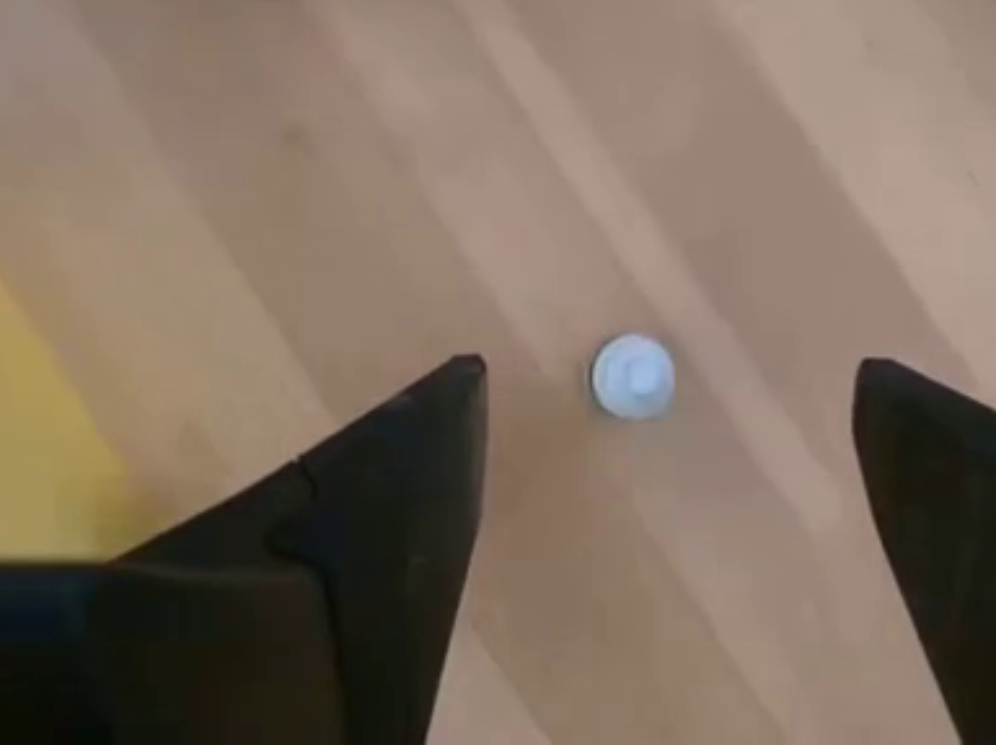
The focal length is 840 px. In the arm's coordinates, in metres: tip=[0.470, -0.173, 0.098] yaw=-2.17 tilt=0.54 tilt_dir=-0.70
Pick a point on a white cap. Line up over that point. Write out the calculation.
White cap: at (635, 360)
Where the gripper would land: (611, 426)
Error right in the picture ≈ 0.006 m
Error up in the picture ≈ 0.016 m
Picture right, in the arm's axes = (cos(yaw), sin(yaw)) = (cos(-2.17), sin(-2.17)) = (-0.564, -0.826)
Picture up, in the arm's axes = (-sin(yaw), cos(yaw)) = (0.826, -0.564)
Move = error right × picture right + error up × picture up = 0.006 × (-0.564, -0.826) + 0.016 × (0.826, -0.564) = (0.010, -0.014) m
New position = tip + move = (0.470, -0.173) + (0.010, -0.014) = (0.480, -0.187) m
Distance to move = √(0.010² + (-0.014)²) = 0.017 m
Lined up already (within 0.02 m)? 0.017 < 0.02, so yes
